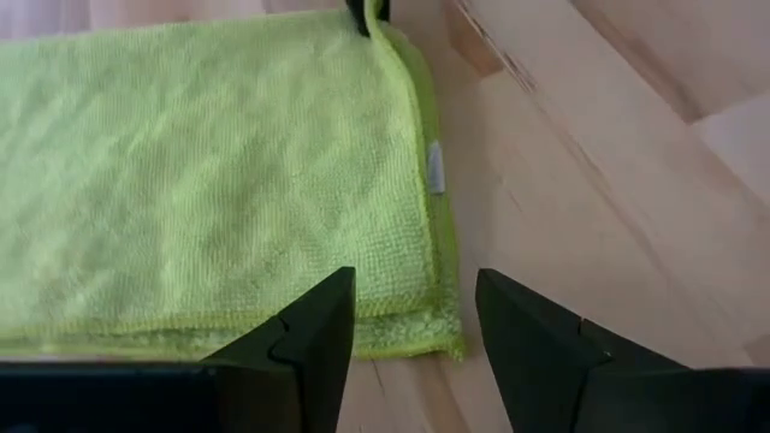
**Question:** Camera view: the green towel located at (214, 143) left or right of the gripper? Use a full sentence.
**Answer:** The side of the gripper that the green towel located at (214, 143) is on is the left.

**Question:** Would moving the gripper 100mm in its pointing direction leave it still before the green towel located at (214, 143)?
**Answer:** nope

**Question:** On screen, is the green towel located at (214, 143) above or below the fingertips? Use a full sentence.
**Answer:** The green towel located at (214, 143) appears above the fingertips in the image.

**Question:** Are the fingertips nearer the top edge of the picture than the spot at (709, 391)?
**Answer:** Yep.

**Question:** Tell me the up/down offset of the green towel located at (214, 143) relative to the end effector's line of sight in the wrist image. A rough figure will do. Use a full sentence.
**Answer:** The vertical component of the green towel located at (214, 143)'s offset from the gripper axis, in the wrist image, is 29mm up.

